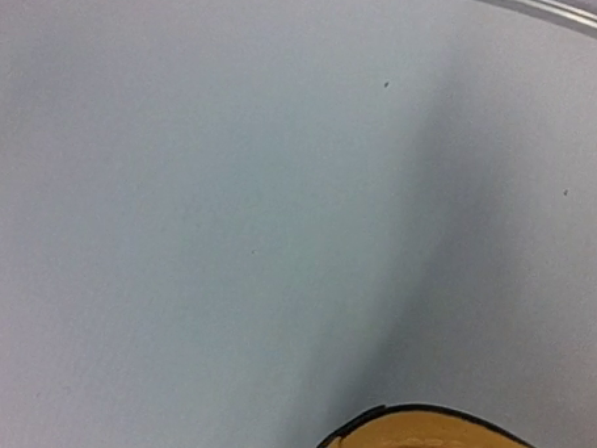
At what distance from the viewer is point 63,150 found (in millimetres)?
209

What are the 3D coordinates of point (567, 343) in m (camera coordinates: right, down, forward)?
(0.086, 0.037, 0.123)

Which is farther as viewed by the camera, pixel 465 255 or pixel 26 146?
pixel 26 146

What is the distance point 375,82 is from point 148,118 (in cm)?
10.5

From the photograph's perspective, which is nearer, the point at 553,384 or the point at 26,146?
the point at 553,384

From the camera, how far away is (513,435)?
115 mm

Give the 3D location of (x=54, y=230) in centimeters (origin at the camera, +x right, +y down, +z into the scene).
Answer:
(-11.2, 0.1, 18.7)

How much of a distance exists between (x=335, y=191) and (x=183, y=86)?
9.9 centimetres

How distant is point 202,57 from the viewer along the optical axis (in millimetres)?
215

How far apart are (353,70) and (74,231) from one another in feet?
0.46

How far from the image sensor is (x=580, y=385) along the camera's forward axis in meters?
0.12

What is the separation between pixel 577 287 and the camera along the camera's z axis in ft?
0.43

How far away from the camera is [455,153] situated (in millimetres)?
162

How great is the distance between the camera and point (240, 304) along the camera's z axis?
15.3cm

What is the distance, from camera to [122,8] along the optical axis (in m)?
0.26

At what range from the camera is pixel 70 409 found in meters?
0.15

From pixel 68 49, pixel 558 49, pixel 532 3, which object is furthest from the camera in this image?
pixel 68 49

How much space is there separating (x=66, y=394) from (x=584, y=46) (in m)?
0.27

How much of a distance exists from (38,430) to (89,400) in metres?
0.03

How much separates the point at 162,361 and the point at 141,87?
0.14 meters

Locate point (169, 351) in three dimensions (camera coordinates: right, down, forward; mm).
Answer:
(-46, 44, 150)

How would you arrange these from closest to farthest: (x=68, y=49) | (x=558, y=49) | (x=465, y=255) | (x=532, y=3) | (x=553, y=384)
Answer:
(x=553, y=384) < (x=465, y=255) < (x=558, y=49) < (x=532, y=3) < (x=68, y=49)

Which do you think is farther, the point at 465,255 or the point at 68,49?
the point at 68,49
